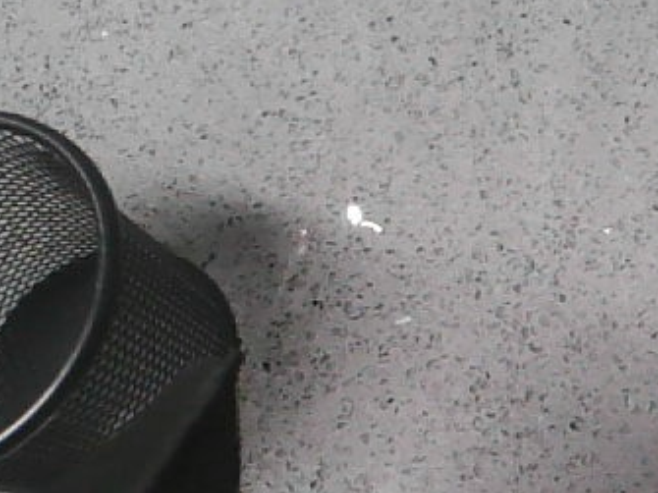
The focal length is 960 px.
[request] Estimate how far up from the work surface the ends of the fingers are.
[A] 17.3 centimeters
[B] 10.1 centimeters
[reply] A
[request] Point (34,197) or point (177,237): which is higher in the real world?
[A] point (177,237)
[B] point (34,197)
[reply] B
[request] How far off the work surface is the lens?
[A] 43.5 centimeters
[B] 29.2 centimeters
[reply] B
